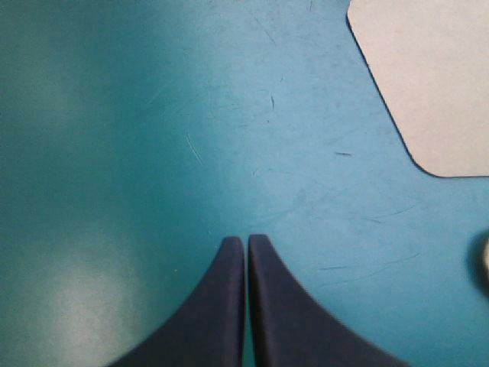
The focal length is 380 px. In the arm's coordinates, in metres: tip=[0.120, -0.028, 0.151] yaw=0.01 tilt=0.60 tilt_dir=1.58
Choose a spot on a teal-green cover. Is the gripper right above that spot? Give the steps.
Teal-green cover: at (137, 138)
Where the gripper would land: (245, 260)
Offset right in the picture: about -0.059 m
Offset up in the picture: about 0.069 m
Picture right, in the arm's axes = (cos(yaw), sin(yaw)) = (cos(0.01), sin(0.01)) = (1.000, 0.010)
Picture up, in the arm's axes = (-sin(yaw), cos(yaw)) = (-0.010, 1.000)
Move = offset right * picture right + offset up * picture up = -0.059 * (1.000, 0.010) + 0.069 * (-0.010, 1.000) = (-0.060, 0.068) m
Goal = tip + move = (0.120, -0.028) + (-0.060, 0.068) = (0.060, 0.040) m
Length of the move = sqrt((-0.060)^2 + 0.068^2) = 0.091 m
Lined up (within 0.02 m)? 0.091 >= 0.02, so no
